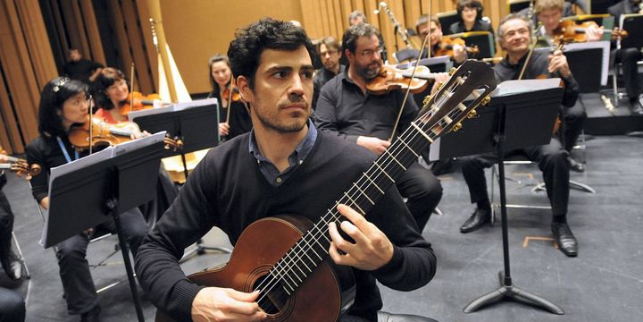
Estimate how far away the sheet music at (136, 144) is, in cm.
239.5
